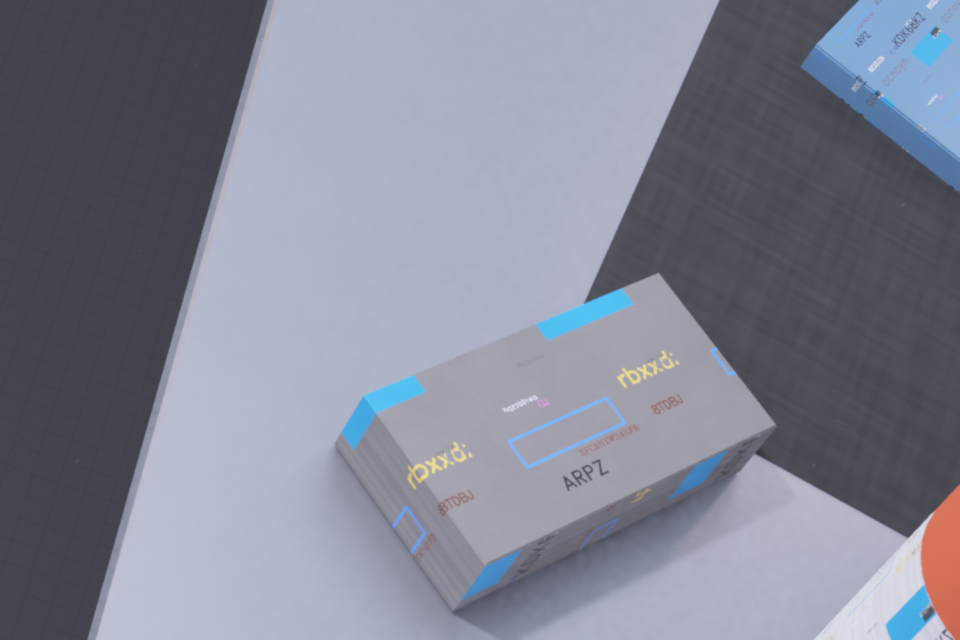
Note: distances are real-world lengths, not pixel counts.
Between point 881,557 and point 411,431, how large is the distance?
236 millimetres

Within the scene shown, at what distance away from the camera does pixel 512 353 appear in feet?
3.75

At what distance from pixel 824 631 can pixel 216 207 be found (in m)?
0.32

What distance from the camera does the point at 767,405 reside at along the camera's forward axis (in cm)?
123.3

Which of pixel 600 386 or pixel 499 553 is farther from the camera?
pixel 600 386

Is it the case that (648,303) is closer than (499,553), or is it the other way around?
(499,553)

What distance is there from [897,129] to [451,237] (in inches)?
10.54

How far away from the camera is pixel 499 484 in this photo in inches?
43.36

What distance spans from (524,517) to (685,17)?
363mm

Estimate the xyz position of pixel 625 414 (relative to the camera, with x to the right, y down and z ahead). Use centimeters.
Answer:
(6.0, 3.9, 114.8)

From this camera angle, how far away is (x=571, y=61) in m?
1.32

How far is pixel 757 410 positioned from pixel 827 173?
0.20m

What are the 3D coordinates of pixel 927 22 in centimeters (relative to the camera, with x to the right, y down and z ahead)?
(22.8, -15.2, 140.8)

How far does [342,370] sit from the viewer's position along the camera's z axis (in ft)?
3.79

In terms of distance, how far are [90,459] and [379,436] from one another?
0.98 m

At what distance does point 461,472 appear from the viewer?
1098mm

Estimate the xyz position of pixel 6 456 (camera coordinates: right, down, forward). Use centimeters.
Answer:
(-34.7, 10.0, 202.5)

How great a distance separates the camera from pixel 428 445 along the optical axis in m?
1.10

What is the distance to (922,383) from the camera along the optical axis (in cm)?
127.8

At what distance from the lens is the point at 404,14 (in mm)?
1294
